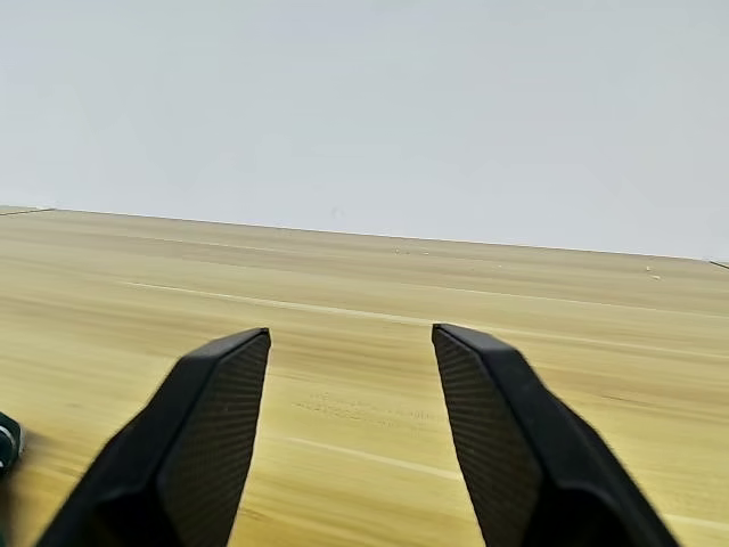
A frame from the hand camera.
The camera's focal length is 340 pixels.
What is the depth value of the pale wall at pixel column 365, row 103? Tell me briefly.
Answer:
Looks like 52.6 cm.
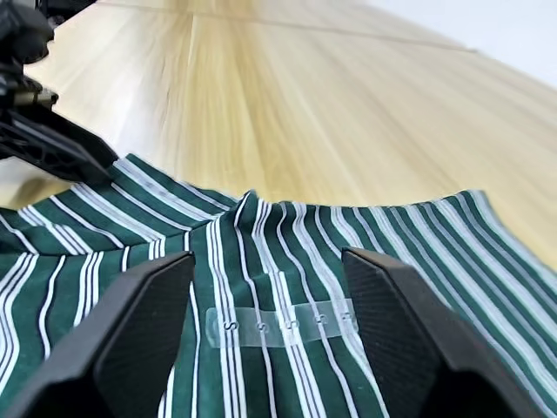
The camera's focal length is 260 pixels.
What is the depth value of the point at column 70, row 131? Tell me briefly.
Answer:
Looks like 20.7 cm.
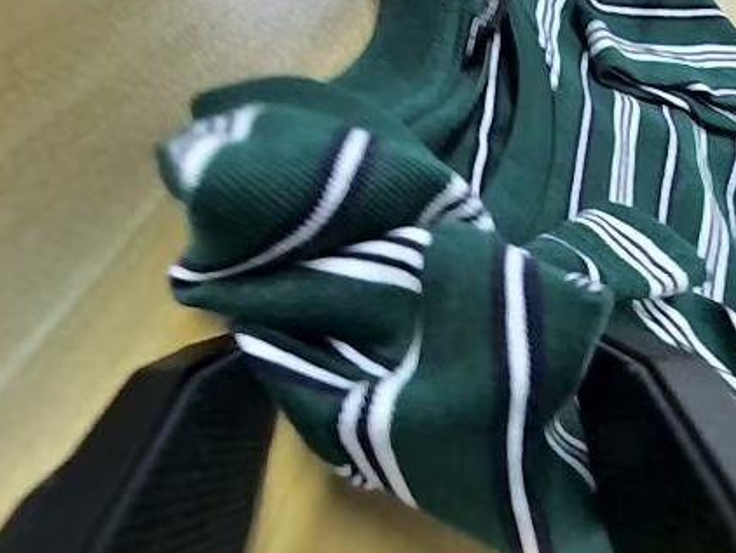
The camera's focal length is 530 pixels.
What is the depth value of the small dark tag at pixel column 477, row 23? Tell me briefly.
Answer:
Looks like 15.4 cm.
